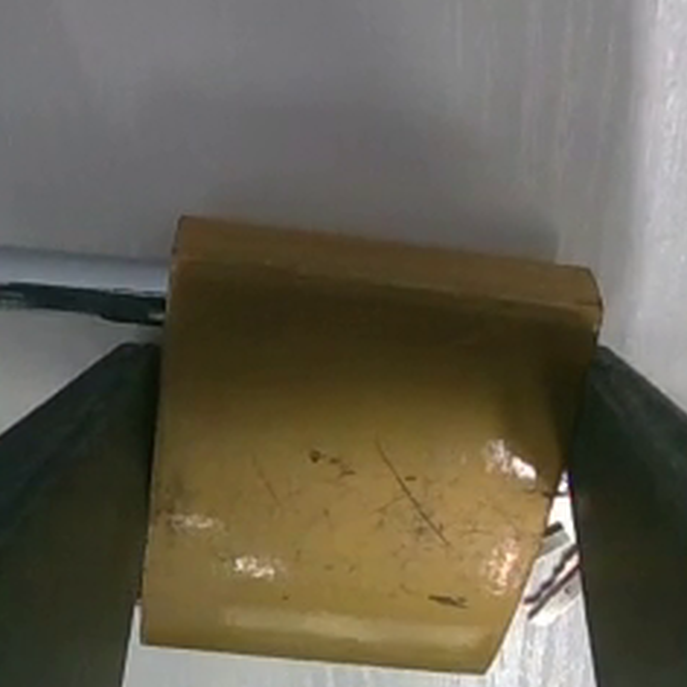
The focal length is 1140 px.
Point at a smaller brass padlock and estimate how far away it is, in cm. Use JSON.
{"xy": [371, 397], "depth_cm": 13.2}
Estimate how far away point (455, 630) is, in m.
0.150
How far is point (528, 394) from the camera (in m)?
0.133
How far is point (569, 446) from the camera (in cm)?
13.7
